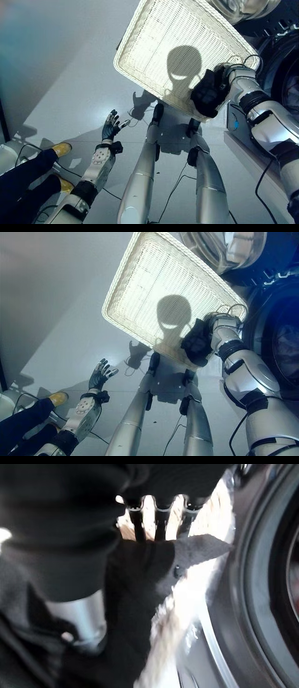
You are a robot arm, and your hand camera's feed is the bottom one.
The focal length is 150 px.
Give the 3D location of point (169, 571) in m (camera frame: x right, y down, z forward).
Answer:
(0.024, -0.011, 0.131)

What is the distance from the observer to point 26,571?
0.061 metres

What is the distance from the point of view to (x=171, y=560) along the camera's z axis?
130mm

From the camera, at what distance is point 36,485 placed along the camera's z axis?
0.151ft

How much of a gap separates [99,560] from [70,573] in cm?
1.3

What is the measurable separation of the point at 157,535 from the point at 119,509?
96mm

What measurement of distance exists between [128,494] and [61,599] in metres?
0.073

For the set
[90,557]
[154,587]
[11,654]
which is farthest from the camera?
[154,587]

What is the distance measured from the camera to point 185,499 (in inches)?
3.82

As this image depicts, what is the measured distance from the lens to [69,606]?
3.32 inches

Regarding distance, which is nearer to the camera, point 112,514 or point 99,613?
point 112,514

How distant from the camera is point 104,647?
9.9 cm

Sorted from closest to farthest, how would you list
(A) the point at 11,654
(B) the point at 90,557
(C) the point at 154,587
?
1. (B) the point at 90,557
2. (A) the point at 11,654
3. (C) the point at 154,587

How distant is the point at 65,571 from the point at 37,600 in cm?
6.0

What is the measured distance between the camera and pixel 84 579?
6.8 centimetres

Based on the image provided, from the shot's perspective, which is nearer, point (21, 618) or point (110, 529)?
point (110, 529)

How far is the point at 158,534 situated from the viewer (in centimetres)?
15.9

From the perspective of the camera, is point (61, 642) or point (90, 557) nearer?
point (90, 557)

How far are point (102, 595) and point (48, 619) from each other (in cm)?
4.0

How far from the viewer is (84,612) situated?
0.290ft

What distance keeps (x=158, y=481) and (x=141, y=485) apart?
0.012 metres

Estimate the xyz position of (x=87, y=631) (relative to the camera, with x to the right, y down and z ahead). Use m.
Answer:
(-0.034, 0.030, 0.091)

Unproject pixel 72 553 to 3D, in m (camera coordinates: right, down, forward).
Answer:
(-0.027, -0.011, 0.057)
